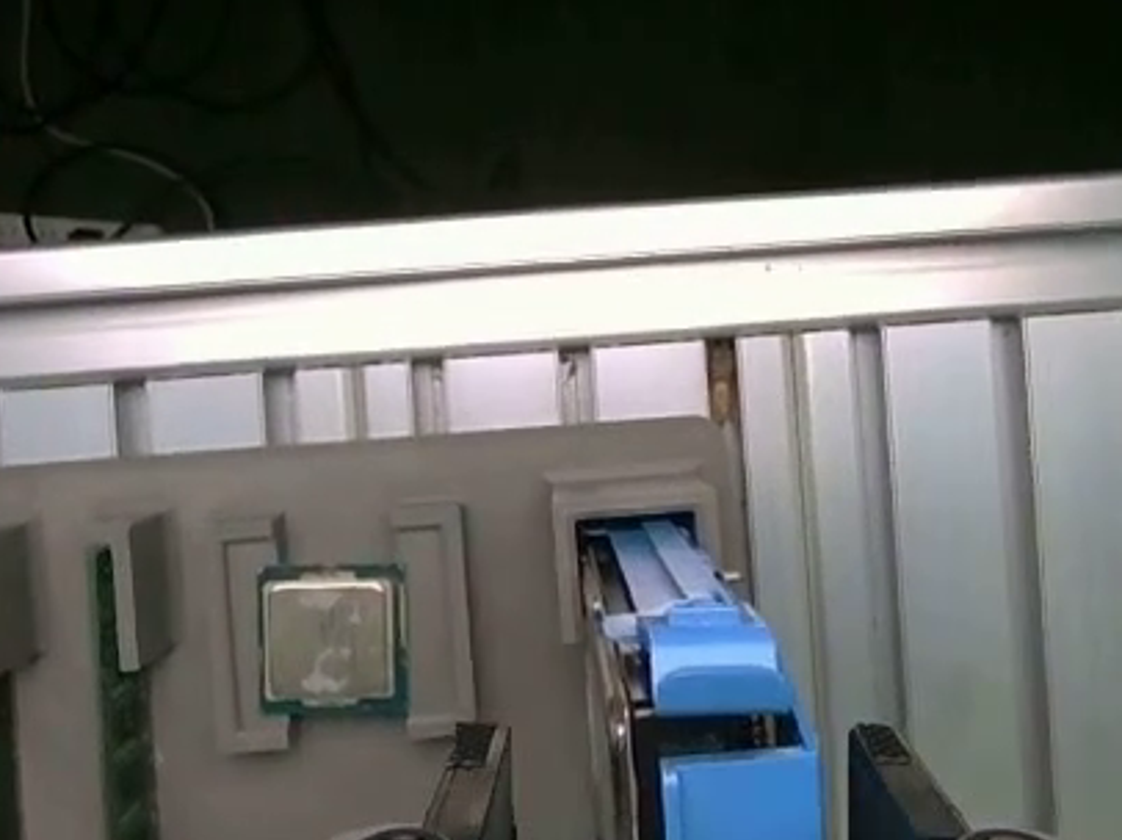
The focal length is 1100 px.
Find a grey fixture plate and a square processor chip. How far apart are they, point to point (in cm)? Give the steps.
Grey fixture plate: pixel (487, 468), depth ≈ 28.8 cm
Square processor chip: pixel (324, 639), depth ≈ 27.2 cm
Gap in the image plane ≈ 5.7 cm
Depth gap = 28.8 - 27.2 = 1.6 cm
Distance = sqrt(gap in the image plane^2 + depth gap^2) = sqrt(5.7^2 + 1.6^2) = 5.9 cm
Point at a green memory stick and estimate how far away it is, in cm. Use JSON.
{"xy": [111, 728], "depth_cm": 25.8}
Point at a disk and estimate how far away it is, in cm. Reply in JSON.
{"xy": [719, 758], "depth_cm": 13.8}
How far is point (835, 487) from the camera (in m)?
0.300
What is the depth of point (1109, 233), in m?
0.303
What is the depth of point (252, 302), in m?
0.294
